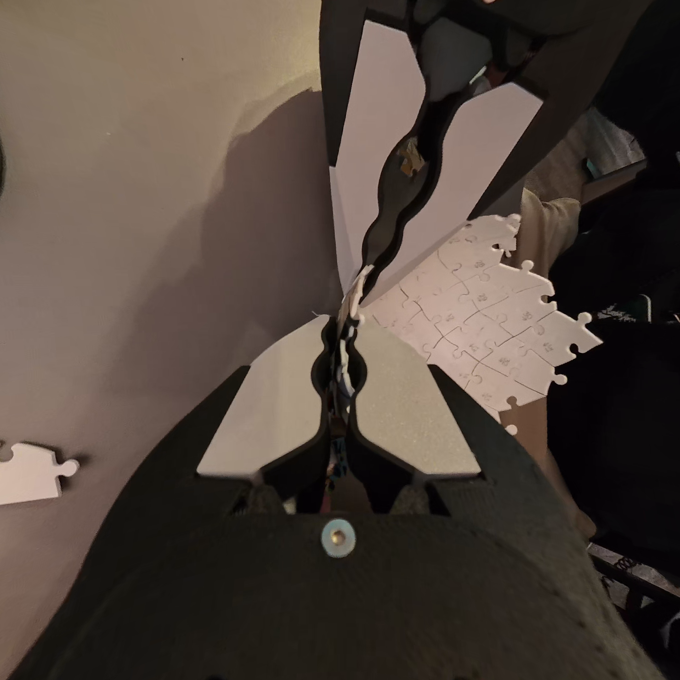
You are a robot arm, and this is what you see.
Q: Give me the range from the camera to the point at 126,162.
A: 4.8in
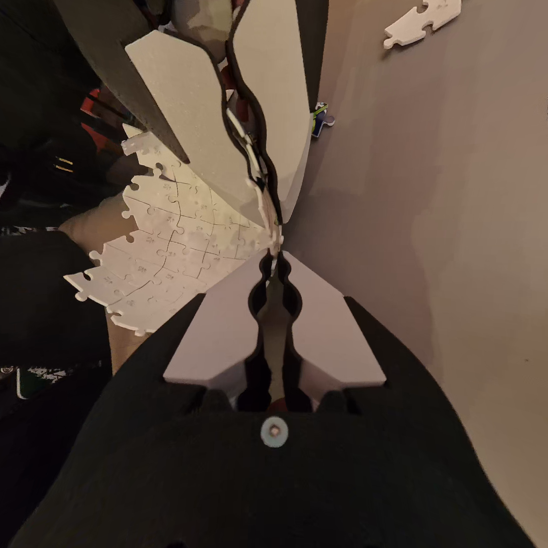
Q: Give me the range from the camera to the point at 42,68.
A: 7.5in
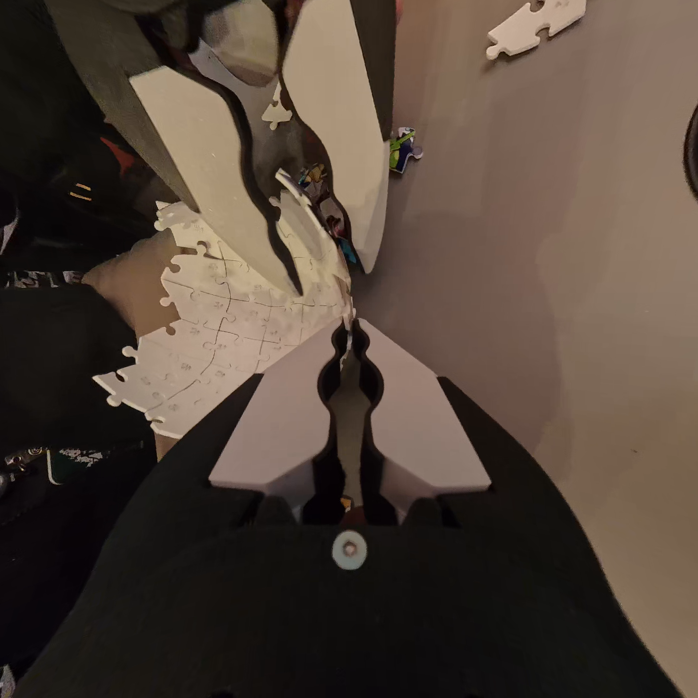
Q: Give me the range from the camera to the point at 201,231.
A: 6.6in
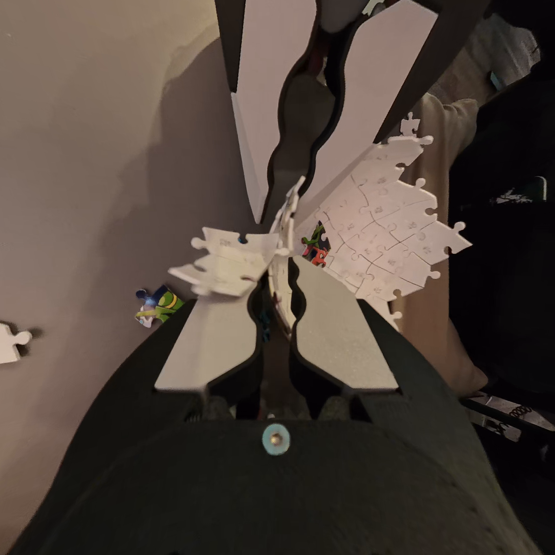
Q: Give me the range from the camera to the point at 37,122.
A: 4.3in
